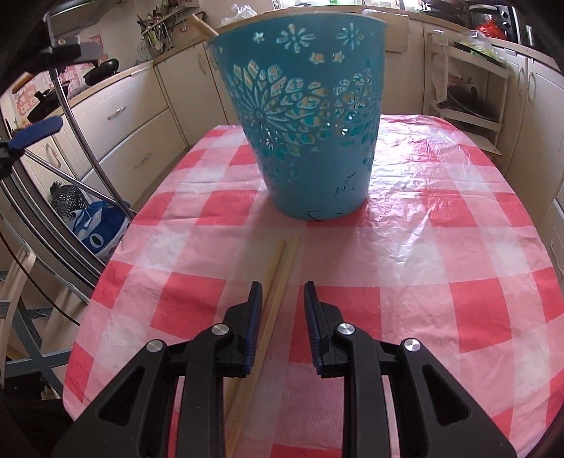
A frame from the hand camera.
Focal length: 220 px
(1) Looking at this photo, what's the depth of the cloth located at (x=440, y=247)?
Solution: 14.5 centimetres
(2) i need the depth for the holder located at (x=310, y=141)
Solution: 12.7 centimetres
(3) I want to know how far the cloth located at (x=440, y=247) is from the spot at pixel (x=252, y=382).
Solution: 17.3 centimetres
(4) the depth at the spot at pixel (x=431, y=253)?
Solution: 14.4 centimetres
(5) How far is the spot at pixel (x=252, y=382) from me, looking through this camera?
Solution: 11.0 centimetres
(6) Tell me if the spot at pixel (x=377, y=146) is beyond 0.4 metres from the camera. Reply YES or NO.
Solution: NO
